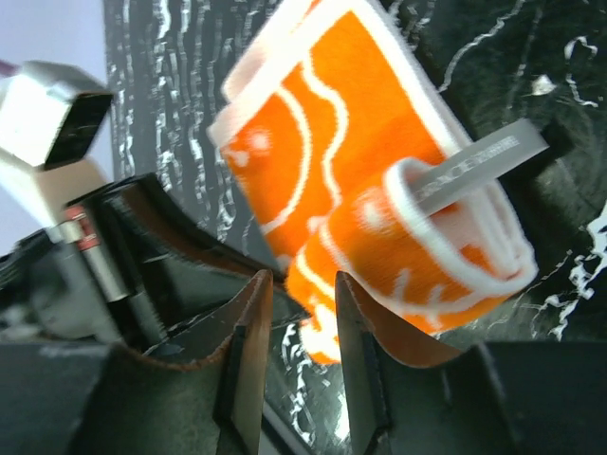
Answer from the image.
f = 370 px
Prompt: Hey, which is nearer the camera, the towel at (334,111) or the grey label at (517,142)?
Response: The grey label.

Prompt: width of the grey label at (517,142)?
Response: 14 millimetres.

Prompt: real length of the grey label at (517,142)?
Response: 45 millimetres.

